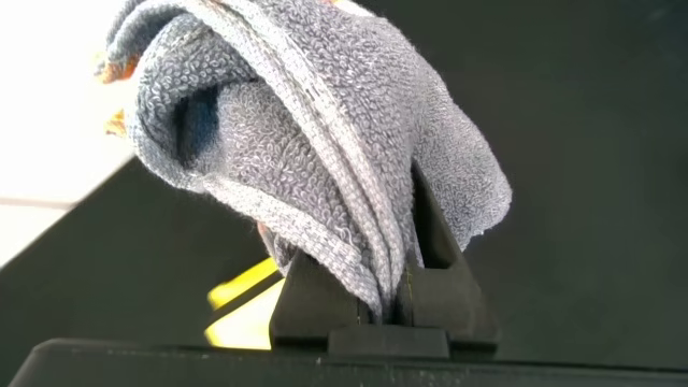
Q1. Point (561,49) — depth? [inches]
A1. 14.1 in.

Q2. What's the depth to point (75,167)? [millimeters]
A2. 377 mm.

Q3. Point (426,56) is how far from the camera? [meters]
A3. 0.368 m.

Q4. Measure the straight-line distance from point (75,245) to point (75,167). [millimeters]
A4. 86 mm.

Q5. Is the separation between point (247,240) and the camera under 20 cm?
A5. No.

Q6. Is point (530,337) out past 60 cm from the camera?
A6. No.

